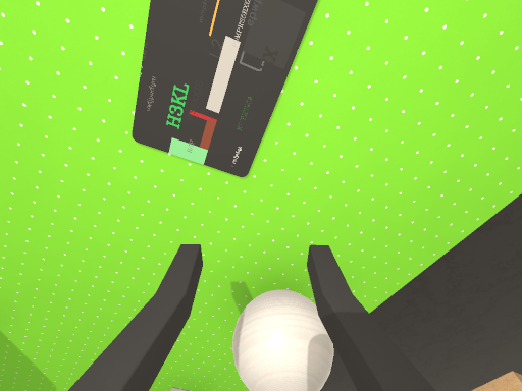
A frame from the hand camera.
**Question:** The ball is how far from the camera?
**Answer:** 121 mm.

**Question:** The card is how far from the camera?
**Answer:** 101 mm.

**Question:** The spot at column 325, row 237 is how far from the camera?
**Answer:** 144 mm.

